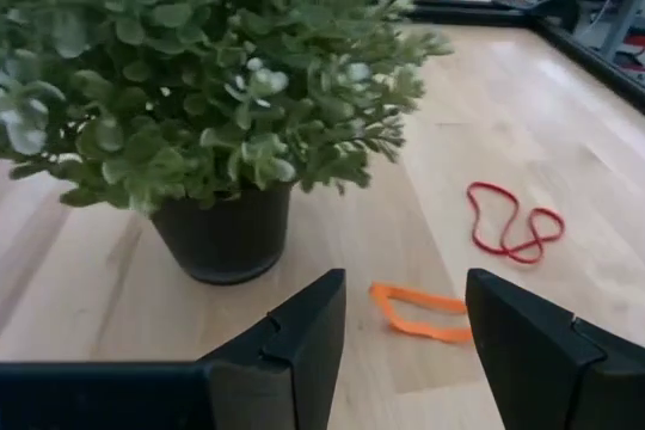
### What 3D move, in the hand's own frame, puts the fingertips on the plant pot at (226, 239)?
8.0 cm to the left; 2.1 cm down; 7.7 cm forward.

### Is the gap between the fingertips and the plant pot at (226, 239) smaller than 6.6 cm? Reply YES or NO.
NO.

